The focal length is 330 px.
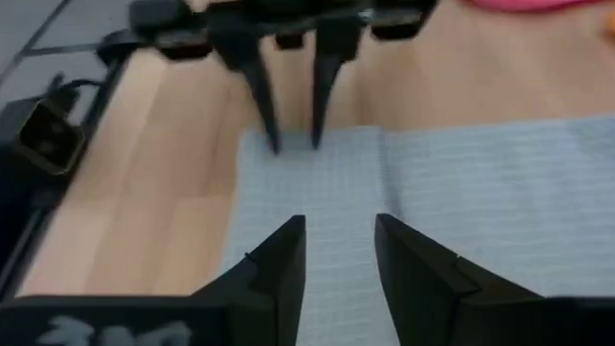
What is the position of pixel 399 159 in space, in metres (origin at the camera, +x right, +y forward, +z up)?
(0.063, 0.227, 0.009)

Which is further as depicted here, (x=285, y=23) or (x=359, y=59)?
(x=359, y=59)

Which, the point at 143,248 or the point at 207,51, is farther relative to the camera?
the point at 207,51

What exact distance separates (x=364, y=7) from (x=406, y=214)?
129 millimetres

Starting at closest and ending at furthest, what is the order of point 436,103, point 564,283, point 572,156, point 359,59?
point 564,283
point 572,156
point 436,103
point 359,59

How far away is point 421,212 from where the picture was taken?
20.4 centimetres

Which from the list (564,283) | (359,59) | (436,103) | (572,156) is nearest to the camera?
(564,283)

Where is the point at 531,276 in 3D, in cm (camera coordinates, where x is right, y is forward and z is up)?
(12.1, 17.6, -5.6)

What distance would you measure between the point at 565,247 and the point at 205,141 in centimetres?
24.6

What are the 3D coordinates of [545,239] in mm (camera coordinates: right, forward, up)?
(136, 186, -38)

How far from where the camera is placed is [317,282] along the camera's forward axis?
0.618 ft

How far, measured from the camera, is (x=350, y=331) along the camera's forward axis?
0.566 feet

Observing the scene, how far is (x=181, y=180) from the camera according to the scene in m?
0.240

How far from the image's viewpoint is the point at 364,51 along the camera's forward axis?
0.964 ft

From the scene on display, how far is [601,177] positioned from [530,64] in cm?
10.7

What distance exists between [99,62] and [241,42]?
233 millimetres

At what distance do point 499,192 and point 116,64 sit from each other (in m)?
0.359

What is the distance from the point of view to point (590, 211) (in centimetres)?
19.1

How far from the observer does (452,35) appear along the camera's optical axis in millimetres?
290

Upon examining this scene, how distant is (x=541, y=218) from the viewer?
0.192 meters

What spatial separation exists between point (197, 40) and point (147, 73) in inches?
5.29

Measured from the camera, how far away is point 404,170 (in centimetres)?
22.1

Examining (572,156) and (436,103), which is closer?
(572,156)
